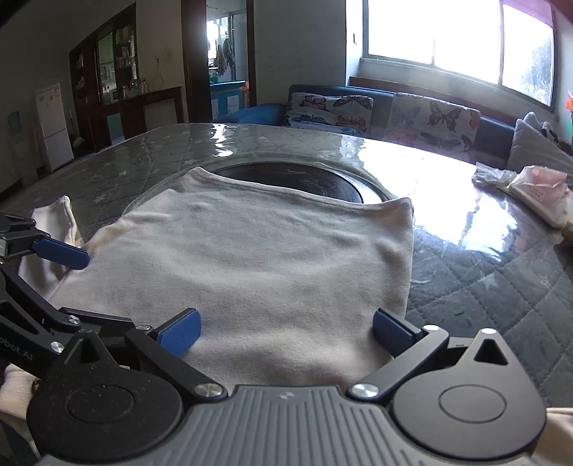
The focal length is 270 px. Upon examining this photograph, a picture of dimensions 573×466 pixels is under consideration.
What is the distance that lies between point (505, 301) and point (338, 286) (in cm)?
14.7

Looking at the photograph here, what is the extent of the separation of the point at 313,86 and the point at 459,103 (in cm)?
118.2

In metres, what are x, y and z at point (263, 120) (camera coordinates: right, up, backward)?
(-0.154, 0.841, -1.605)

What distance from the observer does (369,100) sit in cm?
153.4

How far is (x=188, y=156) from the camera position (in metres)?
0.436

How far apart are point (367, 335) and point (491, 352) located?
0.273 feet

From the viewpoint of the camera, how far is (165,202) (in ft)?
0.950

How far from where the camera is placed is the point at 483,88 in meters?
1.563

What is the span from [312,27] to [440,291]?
7.111 ft

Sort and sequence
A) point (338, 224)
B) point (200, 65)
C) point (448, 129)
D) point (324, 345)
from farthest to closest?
point (200, 65), point (448, 129), point (338, 224), point (324, 345)

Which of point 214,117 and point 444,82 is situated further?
point 214,117

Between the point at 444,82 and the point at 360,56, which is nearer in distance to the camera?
the point at 444,82

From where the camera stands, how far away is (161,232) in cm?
24.1

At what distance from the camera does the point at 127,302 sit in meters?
0.164

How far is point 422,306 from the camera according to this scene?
0.543 feet

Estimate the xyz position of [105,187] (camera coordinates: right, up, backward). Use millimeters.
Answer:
(-300, 101, -355)

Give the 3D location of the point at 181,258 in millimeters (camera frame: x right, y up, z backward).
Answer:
(-88, -9, -209)

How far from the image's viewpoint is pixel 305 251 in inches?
8.46

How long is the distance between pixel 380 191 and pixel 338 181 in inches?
2.25

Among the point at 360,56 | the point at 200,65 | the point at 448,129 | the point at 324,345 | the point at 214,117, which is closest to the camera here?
the point at 324,345

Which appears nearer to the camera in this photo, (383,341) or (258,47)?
(383,341)

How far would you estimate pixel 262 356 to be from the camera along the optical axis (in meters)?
0.135

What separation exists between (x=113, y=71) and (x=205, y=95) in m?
2.395
